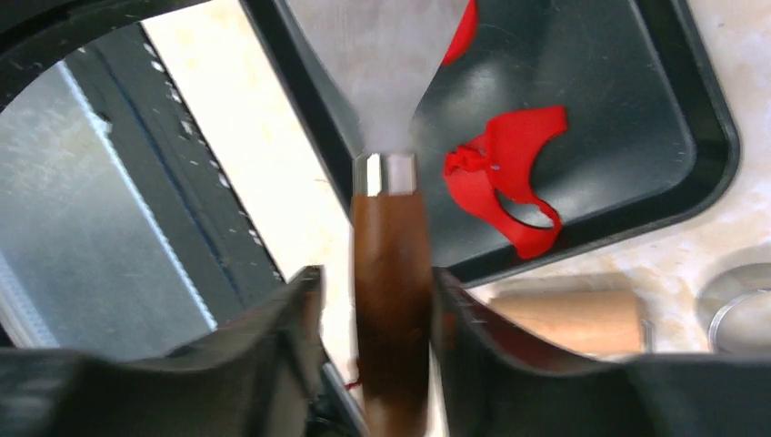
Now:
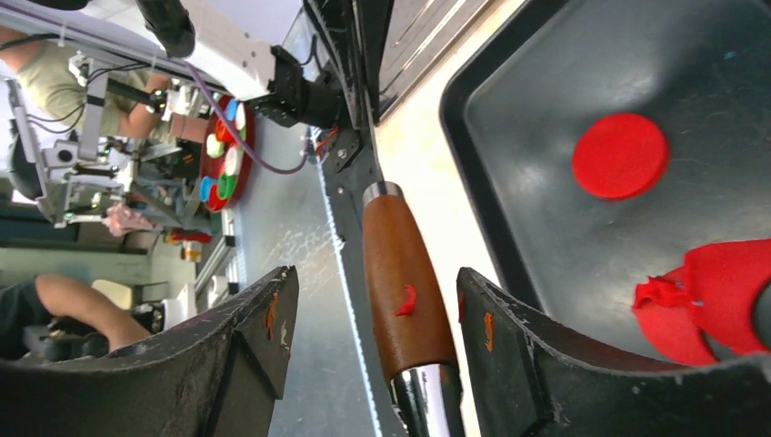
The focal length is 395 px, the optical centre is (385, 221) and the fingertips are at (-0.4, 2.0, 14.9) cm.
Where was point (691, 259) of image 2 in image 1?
[491, 128]
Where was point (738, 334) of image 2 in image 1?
[521, 190]
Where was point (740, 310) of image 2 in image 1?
[524, 170]
